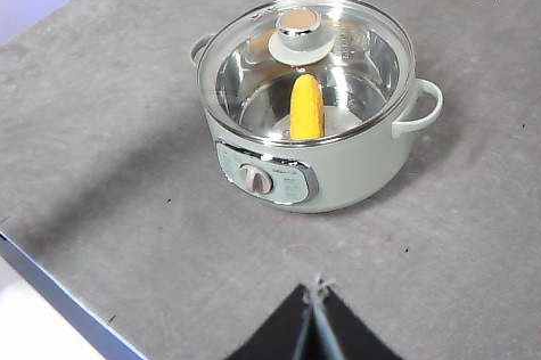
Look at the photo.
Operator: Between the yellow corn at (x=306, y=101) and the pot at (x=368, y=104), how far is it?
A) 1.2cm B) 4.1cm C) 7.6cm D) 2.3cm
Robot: C) 7.6cm
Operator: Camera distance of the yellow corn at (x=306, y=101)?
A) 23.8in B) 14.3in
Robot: A) 23.8in
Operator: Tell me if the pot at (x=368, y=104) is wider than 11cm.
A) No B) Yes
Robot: B) Yes
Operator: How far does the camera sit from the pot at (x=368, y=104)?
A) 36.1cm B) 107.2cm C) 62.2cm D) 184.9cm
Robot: C) 62.2cm
